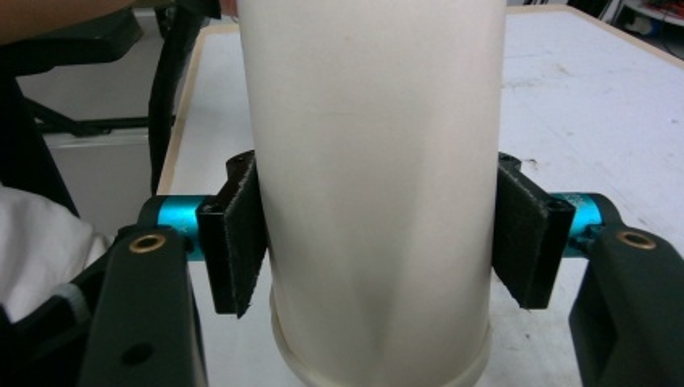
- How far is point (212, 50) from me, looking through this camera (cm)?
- 40.4 centimetres
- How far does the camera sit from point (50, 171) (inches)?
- 15.3 inches
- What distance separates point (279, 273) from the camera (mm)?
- 91 millimetres
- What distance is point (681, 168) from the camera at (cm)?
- 25.4 centimetres
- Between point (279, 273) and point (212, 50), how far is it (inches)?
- 15.3 inches
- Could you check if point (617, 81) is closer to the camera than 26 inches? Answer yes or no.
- yes
